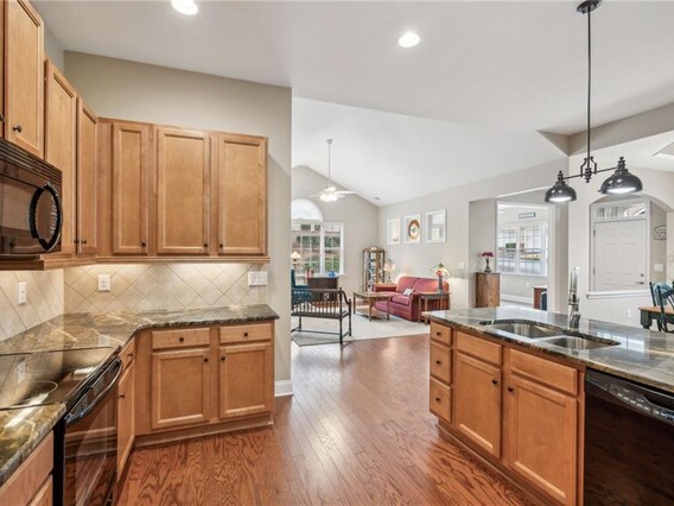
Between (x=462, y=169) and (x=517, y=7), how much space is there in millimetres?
4781

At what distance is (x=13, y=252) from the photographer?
52.3 inches

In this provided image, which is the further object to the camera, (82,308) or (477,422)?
(82,308)

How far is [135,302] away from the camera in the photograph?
3.00 metres

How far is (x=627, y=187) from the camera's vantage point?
2.37 metres

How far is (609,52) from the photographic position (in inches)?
111

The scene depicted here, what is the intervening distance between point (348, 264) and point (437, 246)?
3114 mm

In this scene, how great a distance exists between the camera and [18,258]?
1634mm

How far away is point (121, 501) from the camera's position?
2047 mm

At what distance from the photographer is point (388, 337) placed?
19.9 ft

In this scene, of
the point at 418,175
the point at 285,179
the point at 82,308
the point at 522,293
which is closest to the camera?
the point at 82,308

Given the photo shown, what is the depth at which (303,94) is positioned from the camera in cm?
361

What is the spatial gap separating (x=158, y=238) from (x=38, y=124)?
1175mm

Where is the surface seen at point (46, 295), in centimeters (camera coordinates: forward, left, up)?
(253, 208, -30)

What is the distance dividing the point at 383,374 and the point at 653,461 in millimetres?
2910

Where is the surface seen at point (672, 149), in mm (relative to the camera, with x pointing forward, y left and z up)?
(5019, -4728, 1464)

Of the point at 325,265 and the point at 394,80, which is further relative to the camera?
the point at 325,265

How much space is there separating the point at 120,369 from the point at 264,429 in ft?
4.35

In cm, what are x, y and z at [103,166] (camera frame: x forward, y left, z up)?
(267, 177, 65)

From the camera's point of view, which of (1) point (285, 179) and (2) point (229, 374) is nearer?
(2) point (229, 374)

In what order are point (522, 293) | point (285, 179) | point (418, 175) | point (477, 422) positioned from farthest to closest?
point (522, 293), point (418, 175), point (285, 179), point (477, 422)

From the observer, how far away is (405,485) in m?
2.22

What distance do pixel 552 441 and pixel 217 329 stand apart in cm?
225
